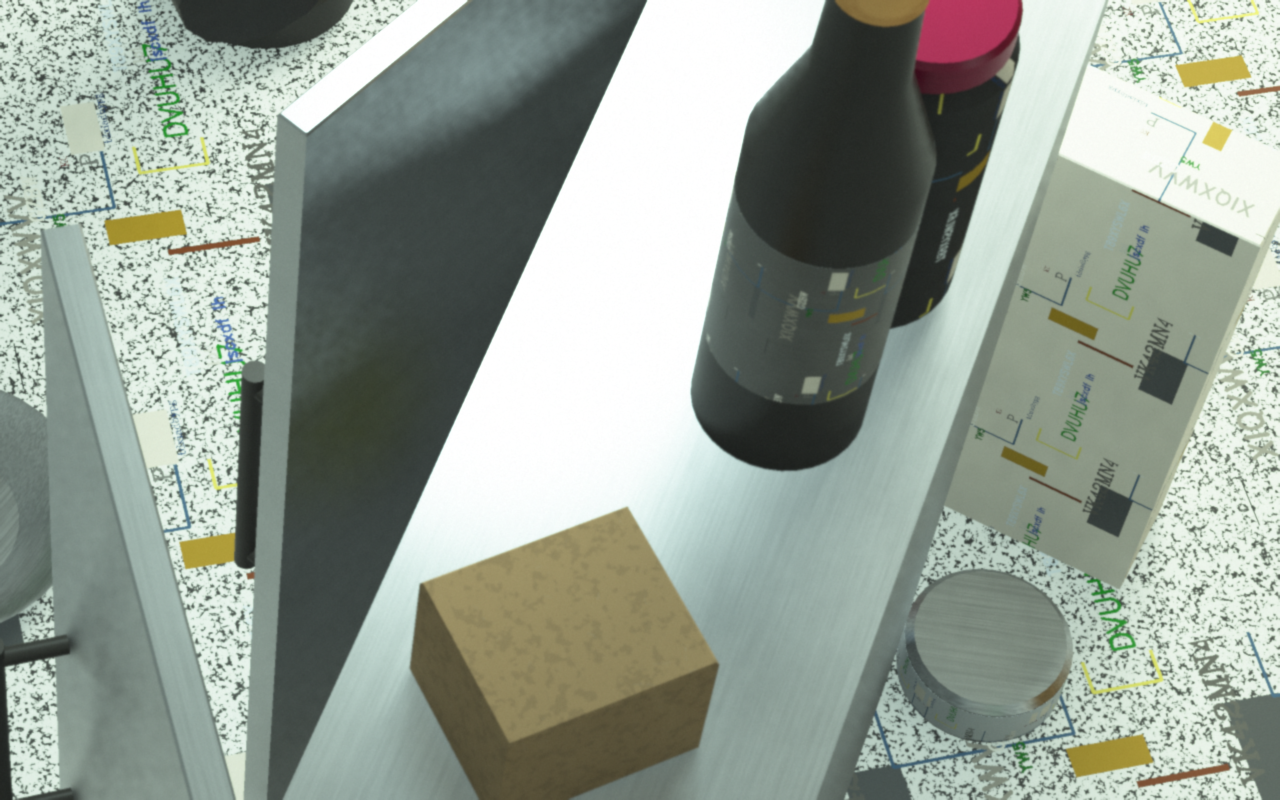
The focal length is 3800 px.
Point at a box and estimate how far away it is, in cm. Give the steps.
Location: (562, 662)
Edges: (434, 714), (689, 613)
Size in the image = √((689 − 434)² + (714 − 613)²) = 274 px
Physical size ≈ 8.9 cm
Distance from the camera = focal length × physical size / size in the image = 3800 × 8.9 / 274 = 123.4 cm
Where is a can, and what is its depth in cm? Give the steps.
Location: (984, 655)
Edges: (957, 737), (1011, 574)
Size in the image = √((1011 − 957)² + (737 − 574)²) = 172 px
Physical size ≈ 8.9 cm
Distance from the camera = focal length × physical size / size in the image = 3800 × 8.9 / 172 = 196.6 cm
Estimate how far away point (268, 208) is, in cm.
203.3
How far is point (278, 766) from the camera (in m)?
1.713
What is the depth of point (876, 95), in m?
1.126
